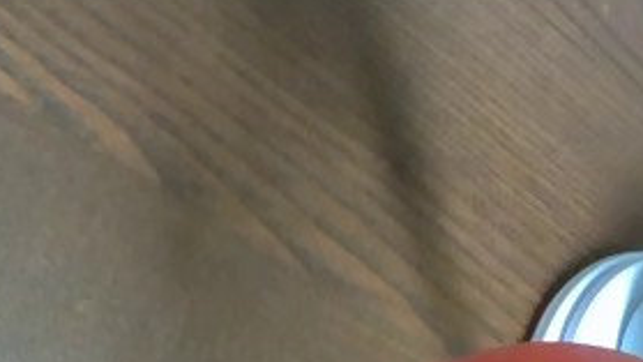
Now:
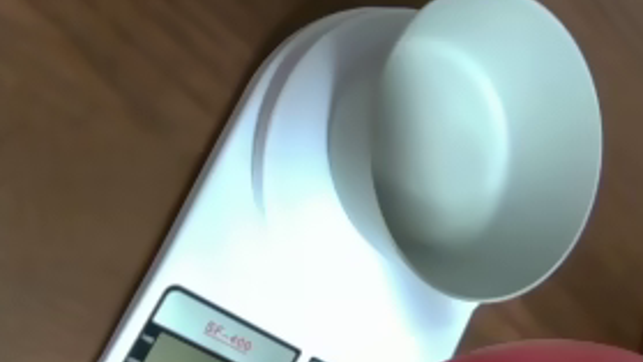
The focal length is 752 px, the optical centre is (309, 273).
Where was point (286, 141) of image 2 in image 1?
out of view
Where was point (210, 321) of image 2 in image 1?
out of view
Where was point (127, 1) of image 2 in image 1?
[446, 265]
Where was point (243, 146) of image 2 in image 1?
out of view
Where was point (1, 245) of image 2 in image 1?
out of view
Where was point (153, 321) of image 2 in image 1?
out of view
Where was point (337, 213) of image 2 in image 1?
out of view
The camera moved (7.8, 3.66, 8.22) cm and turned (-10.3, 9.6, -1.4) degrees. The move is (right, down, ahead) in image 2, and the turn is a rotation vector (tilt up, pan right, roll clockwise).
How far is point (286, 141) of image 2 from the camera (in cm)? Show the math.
Match in image 1: out of view, so can't triangulate
Estimated depth ≈ 29.4 cm
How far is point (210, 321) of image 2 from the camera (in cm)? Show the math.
Match in image 1: out of view, so can't triangulate
Estimated depth ≈ 30.4 cm
